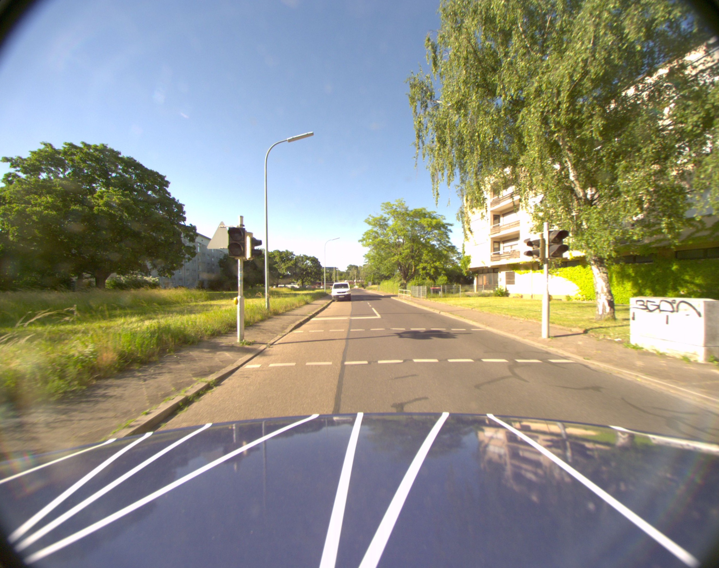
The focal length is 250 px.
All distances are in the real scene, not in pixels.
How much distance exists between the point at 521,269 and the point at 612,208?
1794 centimetres

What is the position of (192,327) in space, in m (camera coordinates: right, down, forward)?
(-4.91, 1.18, 7.37)

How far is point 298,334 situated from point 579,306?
53.8ft

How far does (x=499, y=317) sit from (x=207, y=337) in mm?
11744

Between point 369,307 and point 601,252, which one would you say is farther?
point 369,307

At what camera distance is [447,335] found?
8.49 meters

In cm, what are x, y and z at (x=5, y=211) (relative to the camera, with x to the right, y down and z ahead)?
(-2575, -544, 1832)

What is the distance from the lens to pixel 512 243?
25.0 metres

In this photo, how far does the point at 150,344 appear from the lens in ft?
18.5

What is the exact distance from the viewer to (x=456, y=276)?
66.1 meters

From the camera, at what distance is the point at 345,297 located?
23.9m

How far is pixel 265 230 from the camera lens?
478 inches

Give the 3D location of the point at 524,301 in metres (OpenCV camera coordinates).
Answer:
(13.06, 1.16, 20.09)

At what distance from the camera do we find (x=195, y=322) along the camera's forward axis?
886 cm

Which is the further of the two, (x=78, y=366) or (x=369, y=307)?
(x=369, y=307)

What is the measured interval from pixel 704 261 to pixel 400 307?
52.3 feet

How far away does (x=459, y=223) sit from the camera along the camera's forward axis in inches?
486

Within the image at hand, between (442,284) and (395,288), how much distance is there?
9724 millimetres

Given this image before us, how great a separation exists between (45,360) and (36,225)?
81.8ft

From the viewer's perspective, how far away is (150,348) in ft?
17.7

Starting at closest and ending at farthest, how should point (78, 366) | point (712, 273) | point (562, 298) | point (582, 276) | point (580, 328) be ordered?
point (78, 366) → point (580, 328) → point (712, 273) → point (582, 276) → point (562, 298)

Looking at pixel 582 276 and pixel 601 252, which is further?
pixel 582 276

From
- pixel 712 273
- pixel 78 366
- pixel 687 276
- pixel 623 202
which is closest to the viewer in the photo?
pixel 78 366
